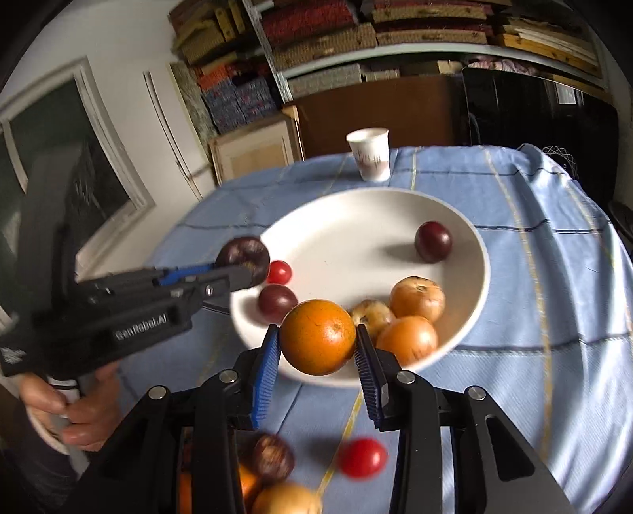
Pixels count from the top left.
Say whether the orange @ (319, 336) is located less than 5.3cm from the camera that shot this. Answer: no
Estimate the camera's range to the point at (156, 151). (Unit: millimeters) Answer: I'd estimate 1079mm.
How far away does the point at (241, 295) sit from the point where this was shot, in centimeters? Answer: Its depth is about 24.2cm.
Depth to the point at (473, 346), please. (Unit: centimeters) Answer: 16.4cm, roughly.
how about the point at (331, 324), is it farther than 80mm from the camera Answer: yes
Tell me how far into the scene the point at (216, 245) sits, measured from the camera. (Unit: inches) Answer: It's roughly 15.9in from the lens.
